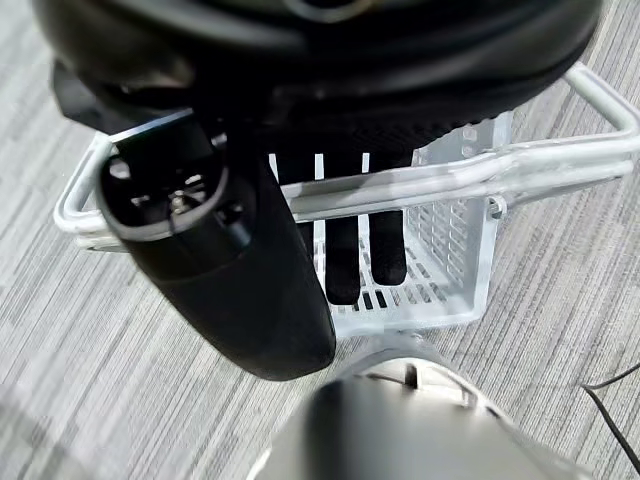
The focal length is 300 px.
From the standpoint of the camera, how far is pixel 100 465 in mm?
629

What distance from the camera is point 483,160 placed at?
0.107 metres

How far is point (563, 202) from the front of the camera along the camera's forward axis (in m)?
0.593

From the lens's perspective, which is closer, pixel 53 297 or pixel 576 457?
pixel 576 457

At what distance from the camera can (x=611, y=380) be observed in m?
0.519

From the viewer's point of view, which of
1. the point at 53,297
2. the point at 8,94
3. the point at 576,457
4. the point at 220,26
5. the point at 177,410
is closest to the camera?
the point at 220,26

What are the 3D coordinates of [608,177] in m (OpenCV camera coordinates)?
(0.121, -0.030, 0.125)

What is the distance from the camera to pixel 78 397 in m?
0.672

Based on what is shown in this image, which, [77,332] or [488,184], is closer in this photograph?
[488,184]

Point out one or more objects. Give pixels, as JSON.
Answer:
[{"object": "metal handle", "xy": [400, 185]}]

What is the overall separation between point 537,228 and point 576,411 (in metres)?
0.331

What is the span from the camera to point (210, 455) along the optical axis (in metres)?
0.599

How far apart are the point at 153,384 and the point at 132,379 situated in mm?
53

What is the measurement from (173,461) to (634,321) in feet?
2.987

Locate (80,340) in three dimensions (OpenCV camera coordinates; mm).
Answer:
(-556, 215, 704)

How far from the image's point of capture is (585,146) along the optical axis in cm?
11.8

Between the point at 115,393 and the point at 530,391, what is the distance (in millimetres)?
833

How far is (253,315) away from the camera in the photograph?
6.3 cm
